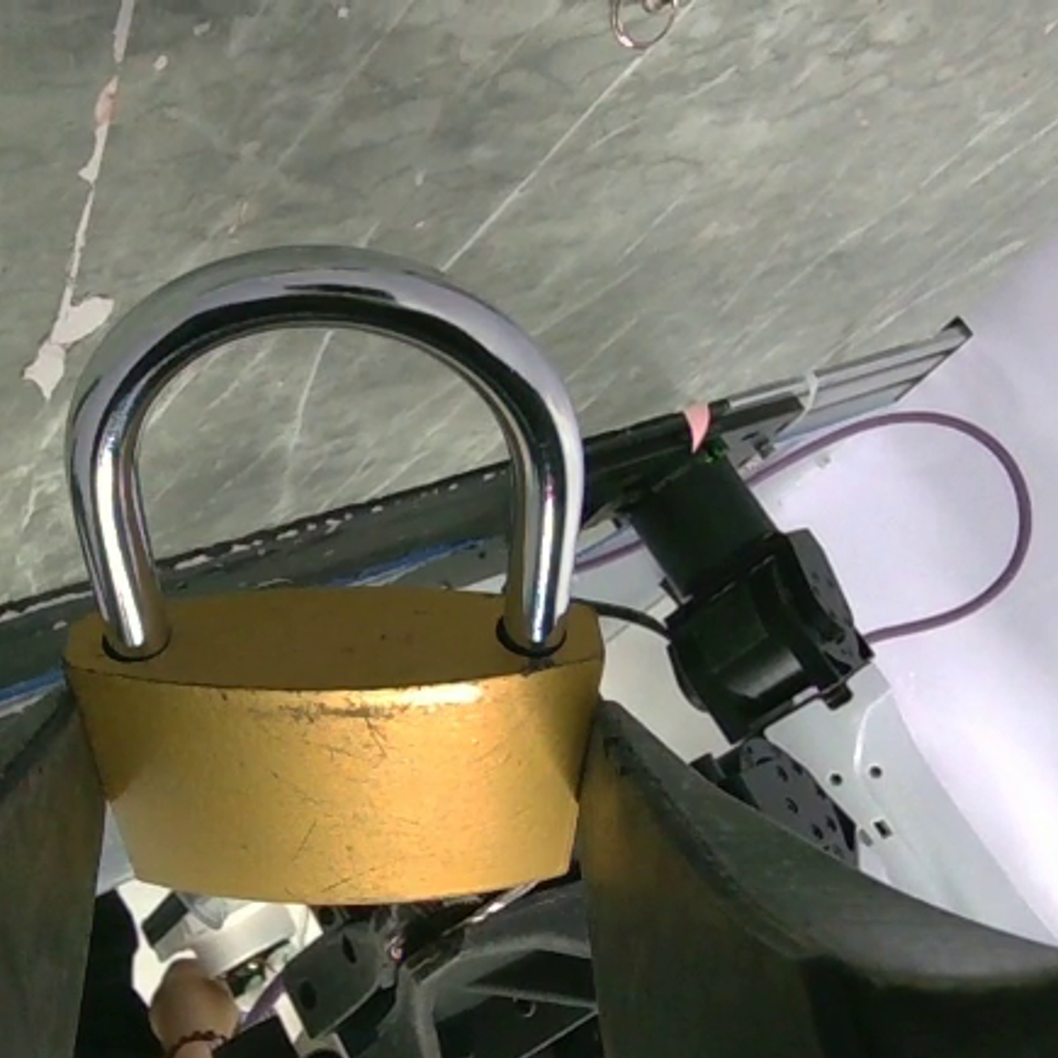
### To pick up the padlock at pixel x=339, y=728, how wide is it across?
2.1 inches

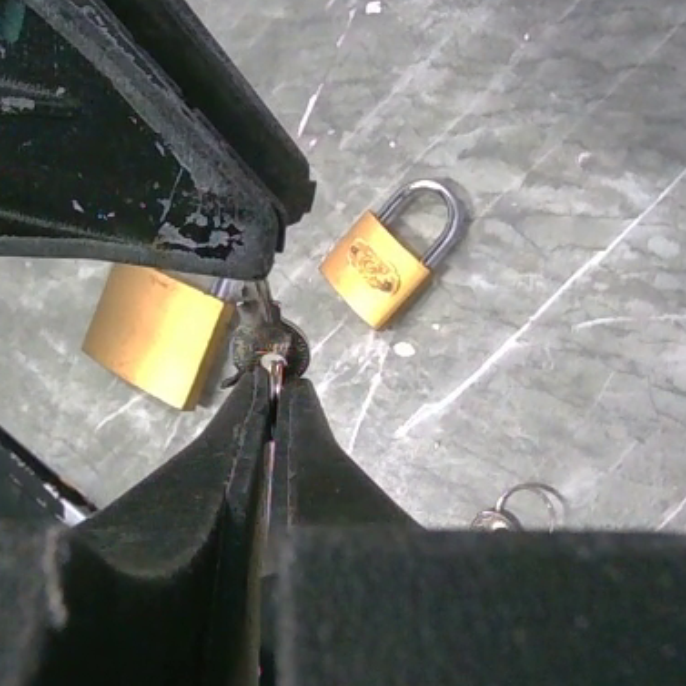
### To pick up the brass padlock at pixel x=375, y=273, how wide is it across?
1.4 inches

